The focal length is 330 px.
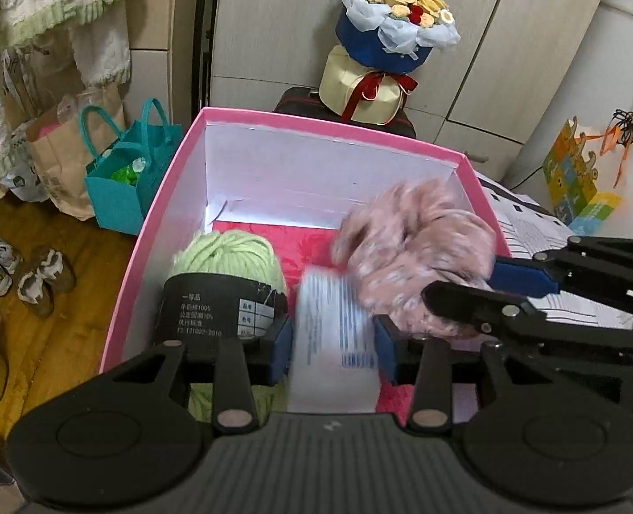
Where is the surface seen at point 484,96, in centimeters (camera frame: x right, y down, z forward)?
(51.7, -49.3, 84.6)

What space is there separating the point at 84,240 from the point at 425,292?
3.937 ft

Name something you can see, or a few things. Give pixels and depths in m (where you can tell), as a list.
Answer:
- teal bag [126, 179]
- pink box [157, 219]: 0.158 m
- blurred tissue pack [333, 326]: 0.153 m
- bouquet [389, 28]: 0.475 m

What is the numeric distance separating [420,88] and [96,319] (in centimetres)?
118.6

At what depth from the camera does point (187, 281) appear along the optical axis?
0.15 meters

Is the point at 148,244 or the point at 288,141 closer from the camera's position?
the point at 148,244

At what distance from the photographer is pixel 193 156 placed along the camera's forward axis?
8.19 inches

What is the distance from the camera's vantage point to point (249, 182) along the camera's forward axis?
266mm

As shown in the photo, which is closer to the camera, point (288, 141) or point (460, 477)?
point (460, 477)

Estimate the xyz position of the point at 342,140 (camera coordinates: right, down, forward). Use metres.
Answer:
(0.018, -0.085, 0.232)

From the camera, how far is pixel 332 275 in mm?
172

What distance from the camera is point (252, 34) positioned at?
0.71m

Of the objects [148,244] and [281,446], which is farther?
[148,244]

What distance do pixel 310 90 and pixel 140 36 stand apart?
593 mm

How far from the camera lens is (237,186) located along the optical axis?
27.0cm

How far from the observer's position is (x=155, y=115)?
2.783ft

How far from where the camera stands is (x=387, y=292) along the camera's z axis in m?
0.16

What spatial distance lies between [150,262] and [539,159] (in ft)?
3.92
